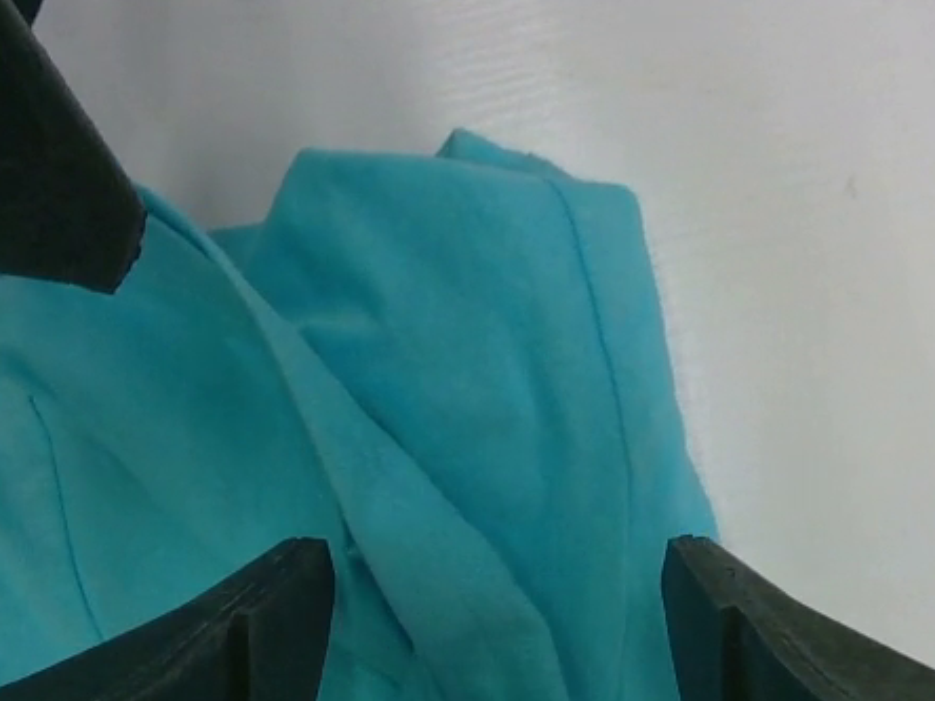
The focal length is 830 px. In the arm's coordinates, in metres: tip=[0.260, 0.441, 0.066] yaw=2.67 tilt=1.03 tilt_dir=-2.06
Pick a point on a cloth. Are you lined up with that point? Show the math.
Cloth: pixel (409, 371)
Where the gripper would land if it went straight down: (497, 560)
Error right in the picture ≈ -0.017 m
Error up in the picture ≈ 0.037 m
Picture right, in the arm's axes = (cos(yaw), sin(yaw)) = (cos(2.67), sin(2.67)) = (-0.891, 0.454)
Picture up, in the arm's axes = (-sin(yaw), cos(yaw)) = (-0.454, -0.891)
Move = error right × picture right + error up × picture up = -0.017 × (-0.891, 0.454) + 0.037 × (-0.454, -0.891) = (-0.002, -0.041) m
Goal = tip + move = (0.260, 0.441) + (-0.002, -0.041) = (0.258, 0.400) m
Length of the move = √((-0.002)² + (-0.041)²) = 0.041 m
Lined up (within 0.02 m)? 0.041 ≥ 0.02, so no
